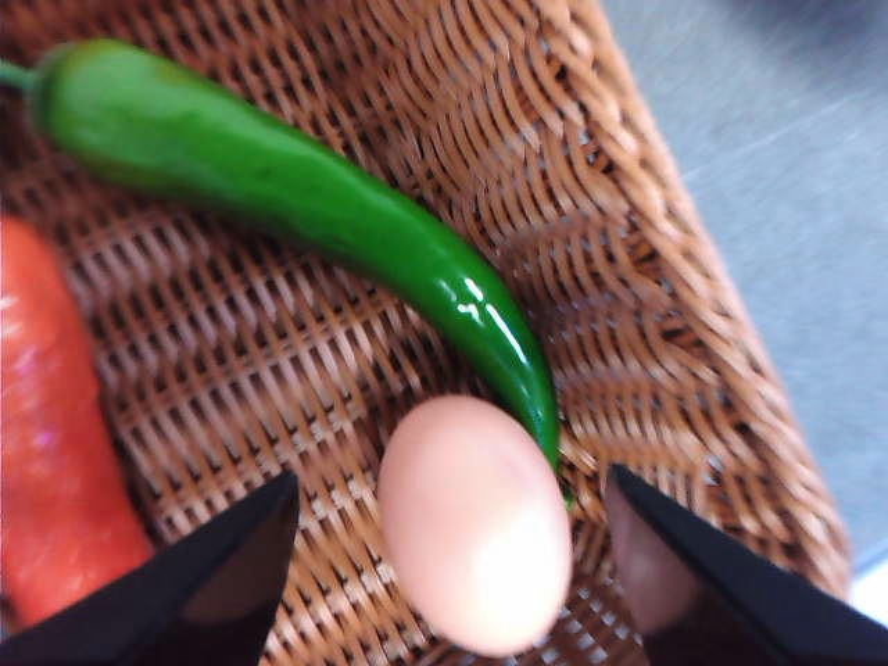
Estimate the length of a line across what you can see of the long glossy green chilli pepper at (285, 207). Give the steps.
Physical size: about 13.6 cm
Endpoints: (47, 54), (551, 379)
Apparent size = sqrt((551 - 47)^2 + (379 - 54)^2) = 600 px
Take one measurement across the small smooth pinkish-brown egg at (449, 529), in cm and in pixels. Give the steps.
Physical size: about 4.4 cm
Endpoints: (384, 538), (568, 514)
Apparent size = sqrt((568 - 384)^2 + (538 - 514)^2) = 186 px
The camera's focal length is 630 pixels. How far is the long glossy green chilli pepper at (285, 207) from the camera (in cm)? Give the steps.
Distance = focal length * physical size / apparent size = 630 * 13.6 / 600 = 14.3 cm
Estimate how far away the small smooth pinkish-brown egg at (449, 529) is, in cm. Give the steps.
Distance = focal length * physical size / apparent size = 630 * 4.4 / 186 = 14.9 cm
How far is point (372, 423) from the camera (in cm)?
17.4
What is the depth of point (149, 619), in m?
0.075
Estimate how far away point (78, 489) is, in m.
0.136
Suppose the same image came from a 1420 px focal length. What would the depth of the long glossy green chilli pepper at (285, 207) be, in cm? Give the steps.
Distance = focal length * physical size / apparent size = 1420 * 13.6 / 600 = 32.2 cm
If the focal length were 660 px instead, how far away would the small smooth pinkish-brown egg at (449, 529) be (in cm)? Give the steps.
Distance = focal length * physical size / apparent size = 660 * 4.4 / 186 = 15.6 cm
